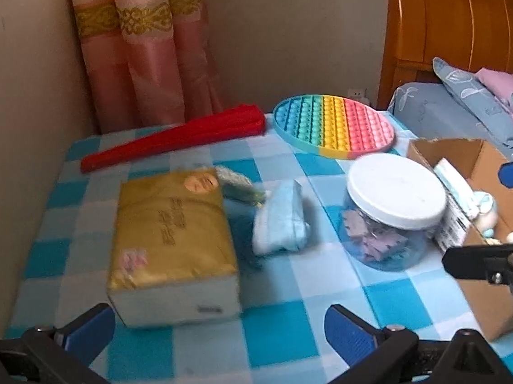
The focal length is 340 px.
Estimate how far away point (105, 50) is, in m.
0.54
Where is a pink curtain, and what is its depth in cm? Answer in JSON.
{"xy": [137, 37], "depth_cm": 47.5}
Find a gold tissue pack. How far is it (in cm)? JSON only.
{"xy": [173, 241], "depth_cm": 25.4}
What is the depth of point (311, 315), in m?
0.27
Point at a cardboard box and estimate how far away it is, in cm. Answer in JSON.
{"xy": [495, 213], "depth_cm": 28.1}
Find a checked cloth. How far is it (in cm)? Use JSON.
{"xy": [269, 331], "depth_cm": 26.1}
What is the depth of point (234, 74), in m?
1.12
